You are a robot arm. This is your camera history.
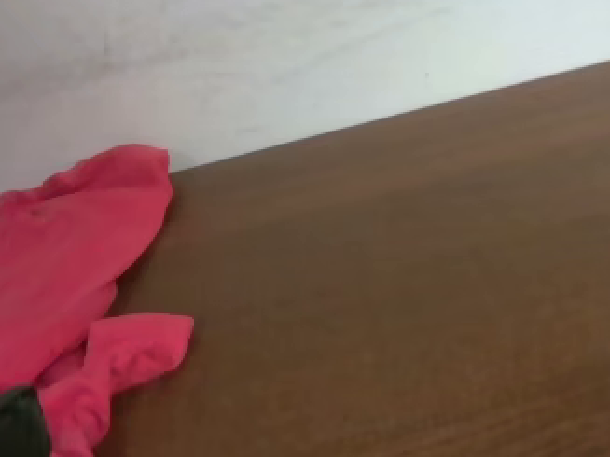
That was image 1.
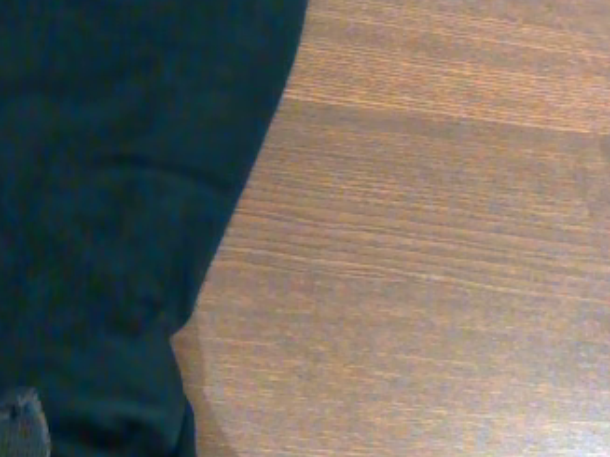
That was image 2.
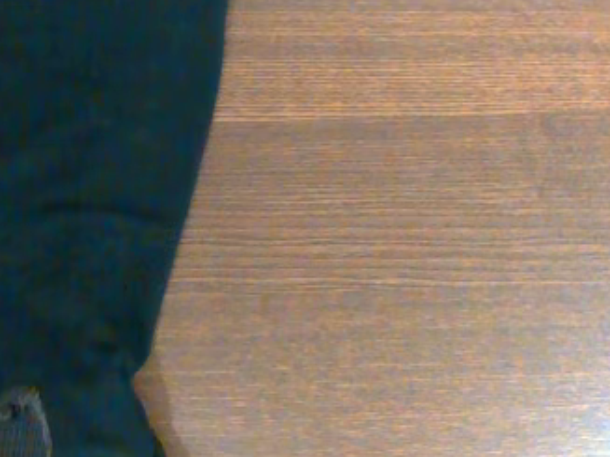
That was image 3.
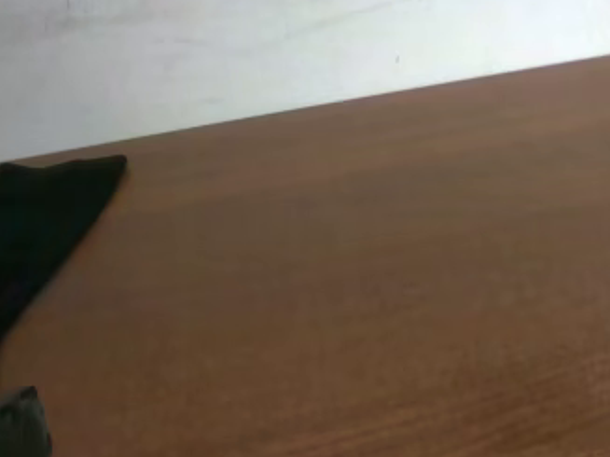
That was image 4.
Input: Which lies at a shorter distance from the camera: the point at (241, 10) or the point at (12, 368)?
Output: the point at (12, 368)
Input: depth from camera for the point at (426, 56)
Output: ~60 cm
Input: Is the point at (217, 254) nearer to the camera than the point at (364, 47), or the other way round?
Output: the point at (217, 254)
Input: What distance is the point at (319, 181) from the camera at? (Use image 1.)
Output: ~54 cm
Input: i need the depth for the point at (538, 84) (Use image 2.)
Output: ~37 cm
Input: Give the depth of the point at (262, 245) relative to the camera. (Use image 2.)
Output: ~37 cm
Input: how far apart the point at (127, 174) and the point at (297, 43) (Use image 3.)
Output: ~13 cm
